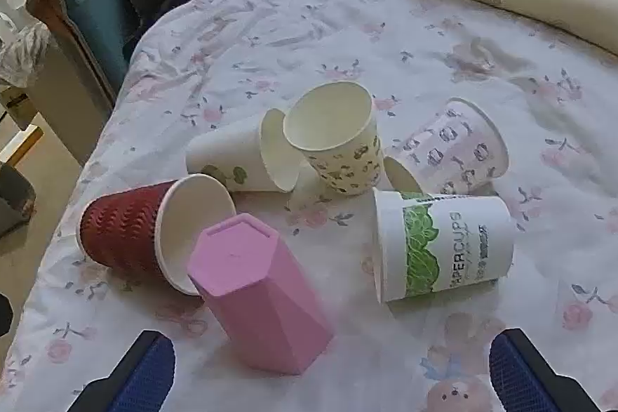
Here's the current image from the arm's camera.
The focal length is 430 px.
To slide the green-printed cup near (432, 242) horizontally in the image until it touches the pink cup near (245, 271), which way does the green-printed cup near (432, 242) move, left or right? left
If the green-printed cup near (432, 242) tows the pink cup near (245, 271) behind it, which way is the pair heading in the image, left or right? right
